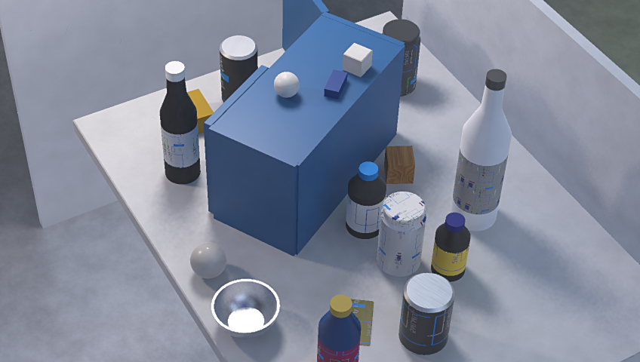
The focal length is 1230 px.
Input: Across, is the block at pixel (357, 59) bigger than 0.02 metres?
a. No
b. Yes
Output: b
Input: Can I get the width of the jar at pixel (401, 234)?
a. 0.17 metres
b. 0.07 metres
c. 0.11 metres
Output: b
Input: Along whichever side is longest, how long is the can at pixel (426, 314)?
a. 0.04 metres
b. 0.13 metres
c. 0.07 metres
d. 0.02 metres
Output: b
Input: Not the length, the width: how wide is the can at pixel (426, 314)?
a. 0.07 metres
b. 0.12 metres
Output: a
